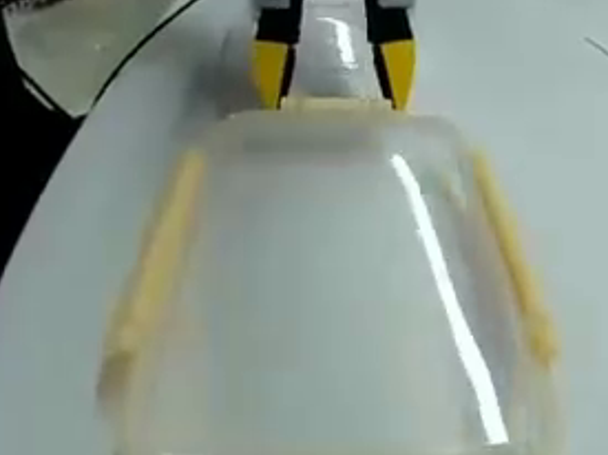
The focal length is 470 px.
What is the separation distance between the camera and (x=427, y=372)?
6.27 inches

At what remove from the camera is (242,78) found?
1.198 feet

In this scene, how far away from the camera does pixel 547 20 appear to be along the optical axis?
59.0 centimetres

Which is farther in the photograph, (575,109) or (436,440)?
(575,109)

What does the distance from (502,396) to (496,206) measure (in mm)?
98

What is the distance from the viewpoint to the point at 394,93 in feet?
0.838

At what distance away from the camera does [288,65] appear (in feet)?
0.851

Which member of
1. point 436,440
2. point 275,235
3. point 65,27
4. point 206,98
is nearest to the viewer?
point 436,440

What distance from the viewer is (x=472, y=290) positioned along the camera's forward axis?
7.40 inches

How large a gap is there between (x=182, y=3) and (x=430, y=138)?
49.1 cm

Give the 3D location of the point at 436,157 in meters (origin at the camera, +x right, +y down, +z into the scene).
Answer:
(0.076, -0.042, 0.262)

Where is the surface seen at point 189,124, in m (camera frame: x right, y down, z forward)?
(-0.078, -0.072, 0.308)

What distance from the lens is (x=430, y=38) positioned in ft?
1.486

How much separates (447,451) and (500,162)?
0.632ft

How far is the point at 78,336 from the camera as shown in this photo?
178 mm

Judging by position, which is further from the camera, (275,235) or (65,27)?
(65,27)

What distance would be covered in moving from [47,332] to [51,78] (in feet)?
10.332

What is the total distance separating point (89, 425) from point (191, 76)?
303 mm

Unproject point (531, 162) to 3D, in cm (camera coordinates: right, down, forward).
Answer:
(14.4, -4.6, 27.3)

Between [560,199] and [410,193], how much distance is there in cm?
9.4

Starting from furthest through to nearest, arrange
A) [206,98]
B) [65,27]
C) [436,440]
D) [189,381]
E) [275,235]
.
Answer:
[65,27]
[206,98]
[275,235]
[189,381]
[436,440]

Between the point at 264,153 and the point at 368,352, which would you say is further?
the point at 264,153

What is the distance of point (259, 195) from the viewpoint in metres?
0.238
